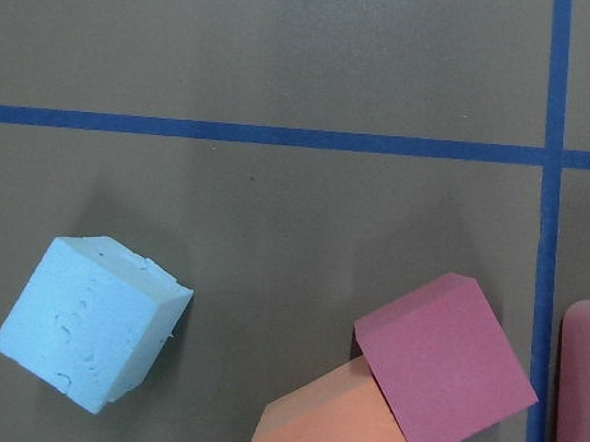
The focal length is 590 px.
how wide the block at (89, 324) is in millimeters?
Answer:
approximately 77 millimetres
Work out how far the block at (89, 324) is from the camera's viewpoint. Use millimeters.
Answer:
approximately 276 millimetres
